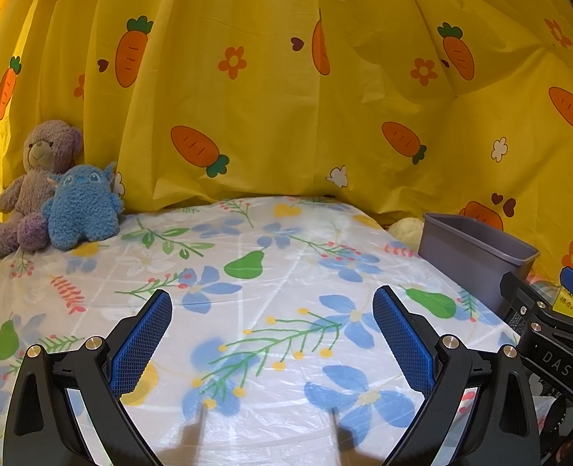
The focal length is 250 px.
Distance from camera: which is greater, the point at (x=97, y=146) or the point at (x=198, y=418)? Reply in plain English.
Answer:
That's the point at (x=97, y=146).
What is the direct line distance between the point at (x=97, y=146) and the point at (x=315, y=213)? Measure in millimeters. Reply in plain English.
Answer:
Roughly 544 millimetres in a straight line.
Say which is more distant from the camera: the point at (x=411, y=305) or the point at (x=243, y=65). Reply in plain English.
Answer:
My answer is the point at (x=243, y=65).
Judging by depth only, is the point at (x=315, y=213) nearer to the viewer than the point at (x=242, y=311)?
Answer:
No
